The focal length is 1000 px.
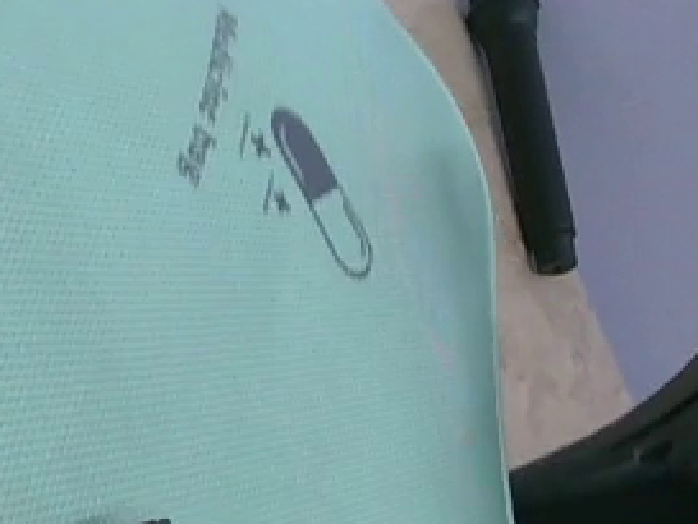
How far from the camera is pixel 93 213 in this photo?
0.564 ft

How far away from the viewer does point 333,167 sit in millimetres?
252

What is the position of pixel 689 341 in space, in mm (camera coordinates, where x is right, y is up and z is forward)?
(241, -59, 744)

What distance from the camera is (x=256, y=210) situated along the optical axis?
0.216 m

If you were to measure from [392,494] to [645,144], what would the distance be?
0.574 metres

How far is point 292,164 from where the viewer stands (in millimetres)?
236

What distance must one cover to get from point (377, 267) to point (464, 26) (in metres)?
0.528

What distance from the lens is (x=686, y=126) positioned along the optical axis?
73.2 cm

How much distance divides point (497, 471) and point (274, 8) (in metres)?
0.131

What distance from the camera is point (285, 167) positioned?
0.761 ft

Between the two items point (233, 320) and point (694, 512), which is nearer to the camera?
point (233, 320)

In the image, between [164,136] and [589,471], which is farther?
[589,471]

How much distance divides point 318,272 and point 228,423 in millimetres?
56

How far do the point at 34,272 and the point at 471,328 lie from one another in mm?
155

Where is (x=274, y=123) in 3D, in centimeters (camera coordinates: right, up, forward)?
(-1.8, 3.1, 23.6)

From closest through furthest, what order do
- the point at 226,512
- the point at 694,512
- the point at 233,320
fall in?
the point at 226,512 < the point at 233,320 < the point at 694,512

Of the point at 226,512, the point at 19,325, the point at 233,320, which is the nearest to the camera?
the point at 19,325

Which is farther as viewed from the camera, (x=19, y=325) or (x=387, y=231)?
(x=387, y=231)

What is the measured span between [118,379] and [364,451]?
0.072 metres

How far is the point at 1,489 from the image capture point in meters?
0.131

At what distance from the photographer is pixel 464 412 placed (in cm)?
26.0

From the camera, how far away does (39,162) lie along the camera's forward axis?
0.166 meters

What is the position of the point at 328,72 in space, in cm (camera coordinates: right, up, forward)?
(-0.6, 4.9, 26.9)
